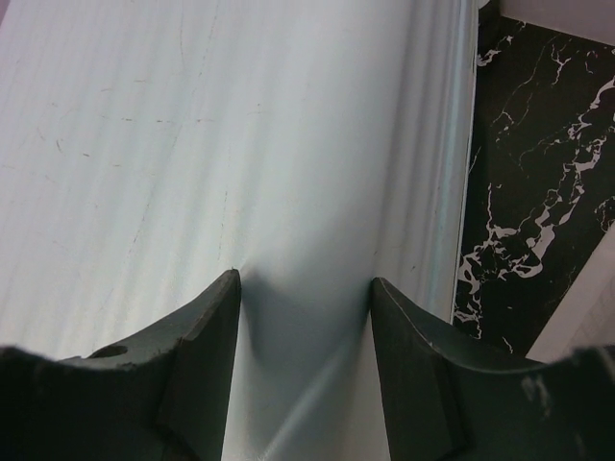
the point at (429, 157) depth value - 168 mm.
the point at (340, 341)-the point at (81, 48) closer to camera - The point at (340, 341).
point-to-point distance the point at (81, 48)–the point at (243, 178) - 190 mm.
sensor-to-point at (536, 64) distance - 351 mm.
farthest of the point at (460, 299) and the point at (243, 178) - The point at (460, 299).
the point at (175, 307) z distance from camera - 158 mm.
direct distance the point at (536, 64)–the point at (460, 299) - 232 mm.
